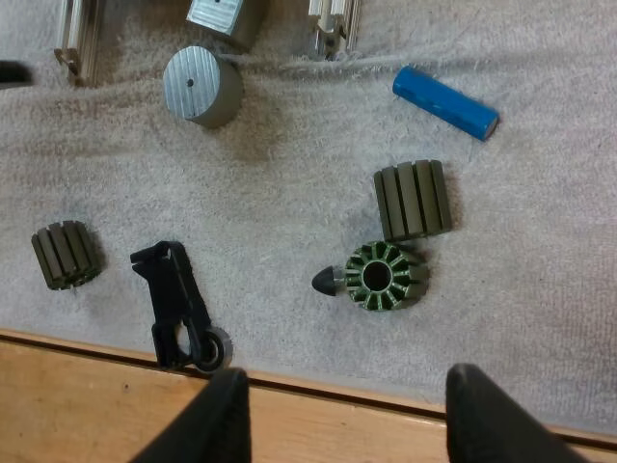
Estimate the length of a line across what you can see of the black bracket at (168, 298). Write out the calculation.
Real size ≈ 9.7 cm
Endpoints: (147, 248), (199, 370)
Size in pixels = √((199 − 147)² + (370 − 248)²) = 133 px
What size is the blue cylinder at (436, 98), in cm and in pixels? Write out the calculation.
Real size ≈ 6.6 cm
Endpoints: (396, 77), (494, 128)
Size in pixels = √((494 − 396)² + (128 − 77)²) = 110 px
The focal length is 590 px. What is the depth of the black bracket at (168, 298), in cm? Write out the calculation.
Depth = focal length × real size / size in pixels = 590 × 9.7 / 133 = 43.0 cm
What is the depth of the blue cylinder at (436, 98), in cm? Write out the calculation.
Depth = focal length × real size / size in pixels = 590 × 6.6 / 110 = 35.4 cm
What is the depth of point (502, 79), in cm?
34.3
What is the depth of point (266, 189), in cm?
40.7
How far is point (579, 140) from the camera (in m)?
0.324
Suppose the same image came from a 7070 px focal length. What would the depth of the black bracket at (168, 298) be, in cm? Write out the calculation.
Depth = focal length × real size / size in pixels = 7070 × 9.7 / 133 = 515.6 cm
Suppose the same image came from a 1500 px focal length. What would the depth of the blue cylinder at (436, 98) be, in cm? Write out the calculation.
Depth = focal length × real size / size in pixels = 1500 × 6.6 / 110 = 90.0 cm
